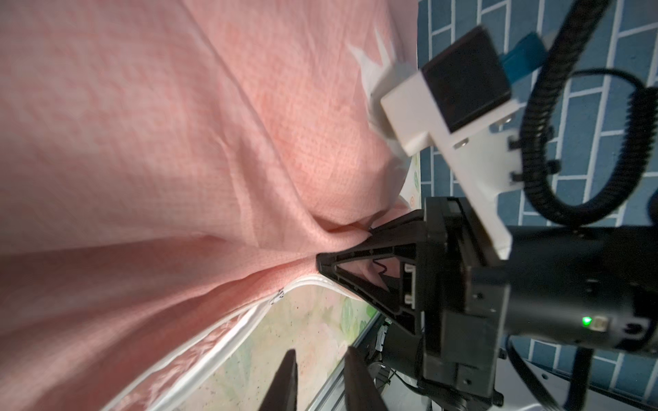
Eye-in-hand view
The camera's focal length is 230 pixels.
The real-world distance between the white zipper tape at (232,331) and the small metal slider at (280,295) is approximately 3.4 cm.
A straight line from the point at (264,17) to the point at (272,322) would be 19.7 cm long.
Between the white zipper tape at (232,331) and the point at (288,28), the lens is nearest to the point at (288,28).
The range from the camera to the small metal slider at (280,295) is 15.4 cm.
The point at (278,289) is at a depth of 14.7 cm.
